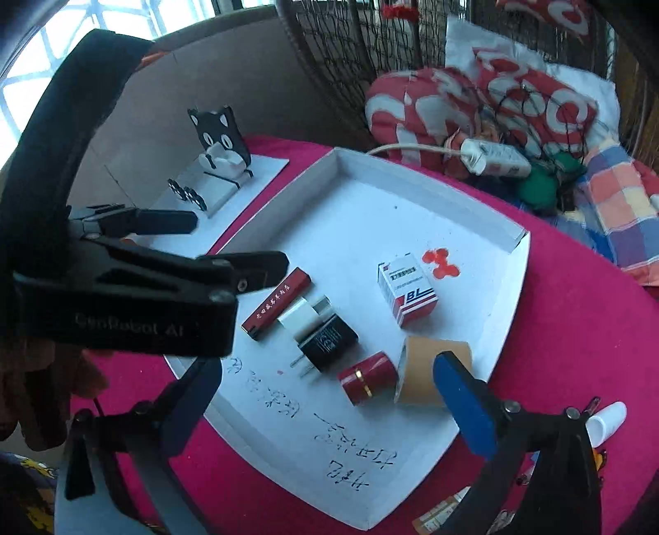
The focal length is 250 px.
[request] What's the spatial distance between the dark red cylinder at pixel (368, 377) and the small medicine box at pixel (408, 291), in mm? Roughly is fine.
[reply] roughly 71 mm
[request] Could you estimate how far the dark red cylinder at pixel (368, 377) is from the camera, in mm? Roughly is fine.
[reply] roughly 169 mm
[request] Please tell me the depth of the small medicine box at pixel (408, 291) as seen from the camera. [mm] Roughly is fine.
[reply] roughly 188 mm
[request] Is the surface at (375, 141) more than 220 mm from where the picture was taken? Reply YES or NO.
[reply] YES
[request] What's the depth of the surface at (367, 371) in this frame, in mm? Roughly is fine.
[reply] roughly 171 mm
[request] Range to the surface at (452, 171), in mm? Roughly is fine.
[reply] roughly 306 mm
